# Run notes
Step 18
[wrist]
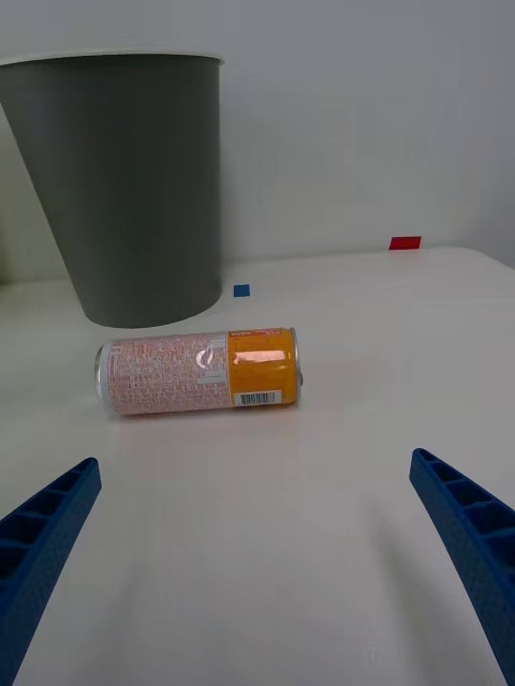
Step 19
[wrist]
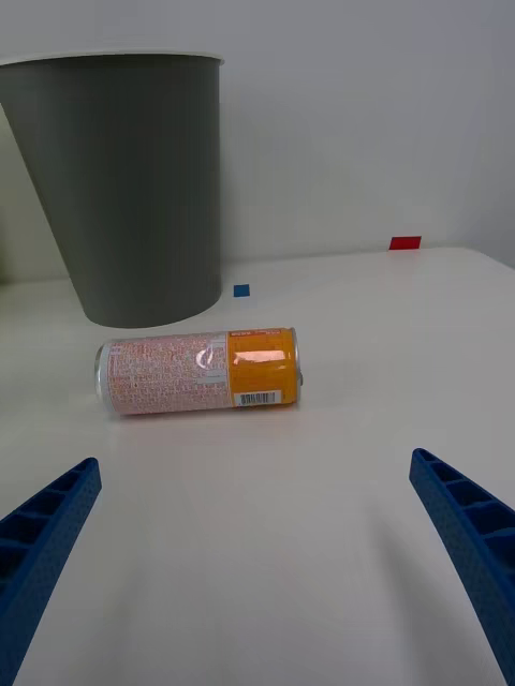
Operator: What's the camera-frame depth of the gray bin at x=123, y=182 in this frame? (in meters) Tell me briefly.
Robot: That's 0.347 m.
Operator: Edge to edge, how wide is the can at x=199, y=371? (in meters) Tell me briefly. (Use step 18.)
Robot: About 0.053 m.
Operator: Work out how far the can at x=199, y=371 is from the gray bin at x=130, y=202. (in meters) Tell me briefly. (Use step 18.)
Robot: Somewhere around 0.177 m.
